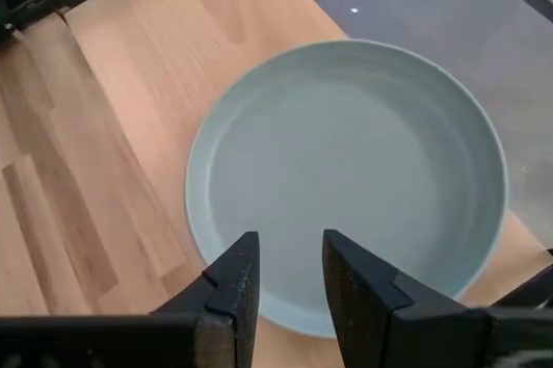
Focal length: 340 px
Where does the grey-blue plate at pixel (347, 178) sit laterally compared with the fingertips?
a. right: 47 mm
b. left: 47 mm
a. right: 47 mm
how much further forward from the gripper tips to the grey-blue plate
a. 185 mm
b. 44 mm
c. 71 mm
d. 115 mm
d. 115 mm
